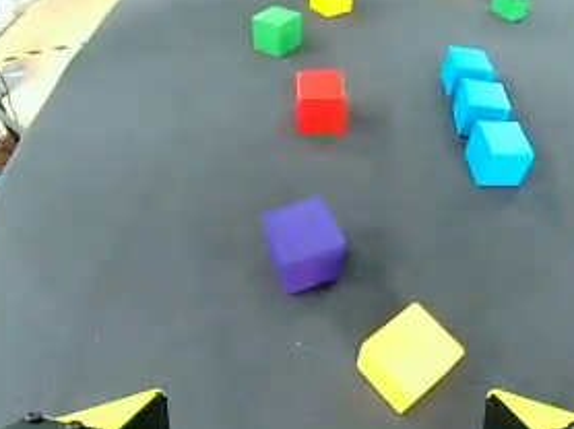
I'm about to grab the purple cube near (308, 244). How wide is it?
approximately 3.2 cm
